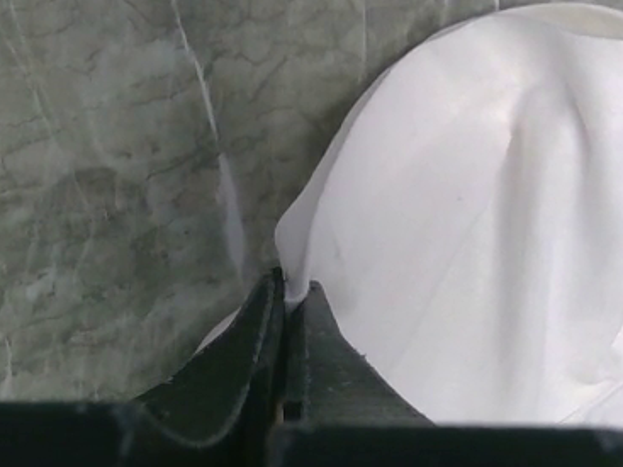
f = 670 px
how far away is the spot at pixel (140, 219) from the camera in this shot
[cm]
17.1 cm.

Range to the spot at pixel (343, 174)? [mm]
173 mm.

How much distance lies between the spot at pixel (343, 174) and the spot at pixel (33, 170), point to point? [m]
0.076 m.

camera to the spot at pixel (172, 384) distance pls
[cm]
8.9 cm.

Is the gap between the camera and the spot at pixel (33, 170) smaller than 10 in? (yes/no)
Yes.

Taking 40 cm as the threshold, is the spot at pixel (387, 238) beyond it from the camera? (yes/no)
No.

